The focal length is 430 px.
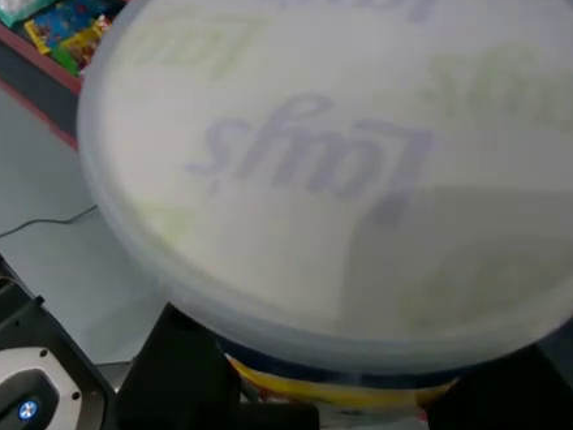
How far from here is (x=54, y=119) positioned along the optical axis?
152.1cm

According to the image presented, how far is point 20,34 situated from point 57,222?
0.59 meters

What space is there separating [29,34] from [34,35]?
1.9 cm

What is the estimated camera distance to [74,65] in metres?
1.04

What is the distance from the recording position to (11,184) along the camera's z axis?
1536mm

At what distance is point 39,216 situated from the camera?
1456 millimetres

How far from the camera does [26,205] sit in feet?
4.88

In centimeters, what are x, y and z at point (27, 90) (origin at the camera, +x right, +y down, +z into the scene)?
(-95.1, -45.7, 157.0)

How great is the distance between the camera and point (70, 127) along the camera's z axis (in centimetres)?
148.9

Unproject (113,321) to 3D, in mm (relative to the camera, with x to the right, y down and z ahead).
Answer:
(-509, 314, 1255)

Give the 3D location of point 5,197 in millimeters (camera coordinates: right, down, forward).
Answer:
(-998, -62, 1513)

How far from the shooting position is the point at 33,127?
1.64 m

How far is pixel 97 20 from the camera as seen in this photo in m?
1.11

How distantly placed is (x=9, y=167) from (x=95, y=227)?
476mm

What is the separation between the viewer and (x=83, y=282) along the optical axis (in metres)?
1.33
